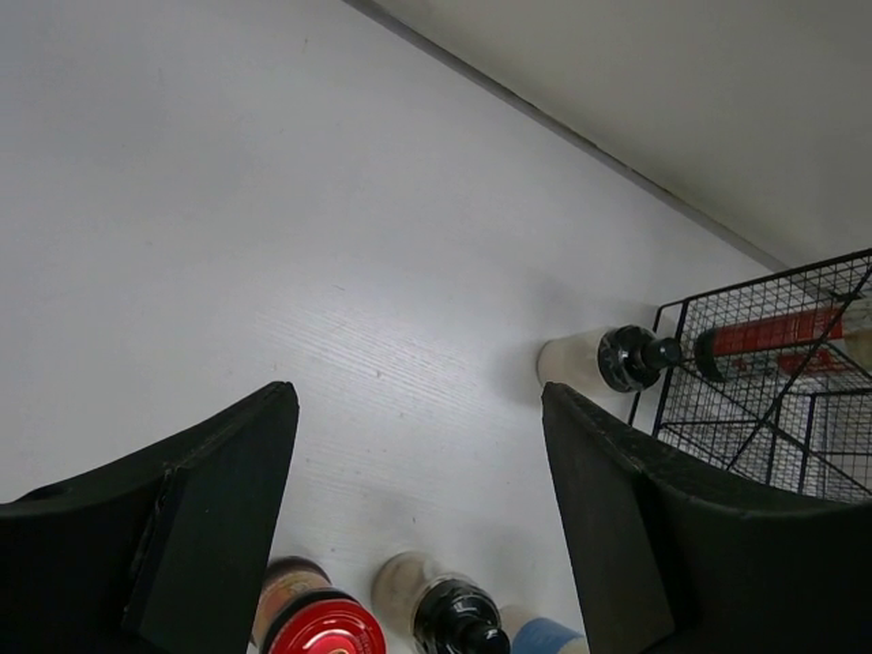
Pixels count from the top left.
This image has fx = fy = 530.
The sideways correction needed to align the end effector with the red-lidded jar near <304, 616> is 6.6 cm left.
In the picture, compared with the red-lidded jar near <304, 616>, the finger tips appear higher.
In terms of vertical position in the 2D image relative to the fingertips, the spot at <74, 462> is further down.
